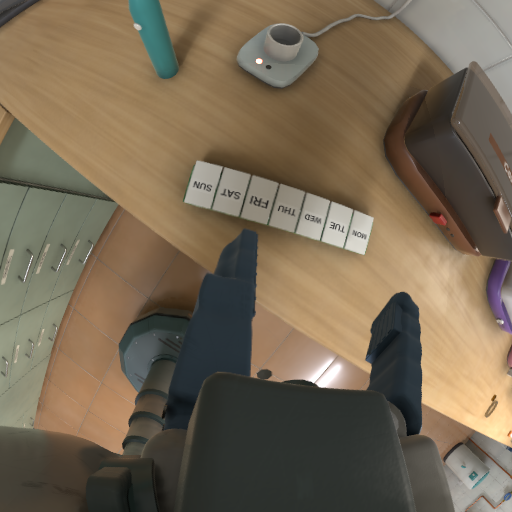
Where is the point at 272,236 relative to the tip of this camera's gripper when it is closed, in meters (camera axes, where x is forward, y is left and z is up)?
(0.123, -0.021, 0.021)

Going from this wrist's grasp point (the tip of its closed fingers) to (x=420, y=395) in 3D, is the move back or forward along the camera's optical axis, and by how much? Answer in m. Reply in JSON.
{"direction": "back", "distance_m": 0.081}

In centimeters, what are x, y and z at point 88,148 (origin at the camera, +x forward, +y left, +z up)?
(23.5, 20.8, 13.3)

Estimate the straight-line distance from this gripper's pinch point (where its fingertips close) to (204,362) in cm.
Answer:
9.6

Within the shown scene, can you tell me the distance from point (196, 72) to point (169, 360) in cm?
101.4

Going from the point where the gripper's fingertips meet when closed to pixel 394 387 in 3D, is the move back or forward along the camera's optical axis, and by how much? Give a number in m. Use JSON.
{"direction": "back", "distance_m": 0.076}

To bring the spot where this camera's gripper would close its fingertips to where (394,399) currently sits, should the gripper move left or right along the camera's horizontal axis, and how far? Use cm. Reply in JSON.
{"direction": "right", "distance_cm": 5.4}

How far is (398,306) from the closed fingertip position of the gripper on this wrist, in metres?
0.096

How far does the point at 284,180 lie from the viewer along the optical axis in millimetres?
268

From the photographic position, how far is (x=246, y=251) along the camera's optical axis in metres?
0.119

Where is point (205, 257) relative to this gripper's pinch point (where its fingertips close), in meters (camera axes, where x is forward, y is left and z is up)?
(0.118, 0.053, -0.002)

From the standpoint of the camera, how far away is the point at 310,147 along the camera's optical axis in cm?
26.6

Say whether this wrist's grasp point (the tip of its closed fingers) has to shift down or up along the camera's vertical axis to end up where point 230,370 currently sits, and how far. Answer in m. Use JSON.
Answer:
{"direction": "down", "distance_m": 0.031}

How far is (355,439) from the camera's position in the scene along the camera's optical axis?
2.5 centimetres

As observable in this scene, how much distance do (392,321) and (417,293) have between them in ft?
0.843

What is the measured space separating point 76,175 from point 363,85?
752 mm

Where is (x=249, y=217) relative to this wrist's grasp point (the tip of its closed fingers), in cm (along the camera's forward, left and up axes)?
(9.4, 0.4, 3.8)

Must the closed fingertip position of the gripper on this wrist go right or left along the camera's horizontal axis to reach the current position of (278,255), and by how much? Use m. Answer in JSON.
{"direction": "right", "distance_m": 0.028}

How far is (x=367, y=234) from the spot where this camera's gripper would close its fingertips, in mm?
172

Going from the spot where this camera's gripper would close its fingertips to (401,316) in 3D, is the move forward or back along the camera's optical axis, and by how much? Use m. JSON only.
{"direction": "back", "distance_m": 0.032}
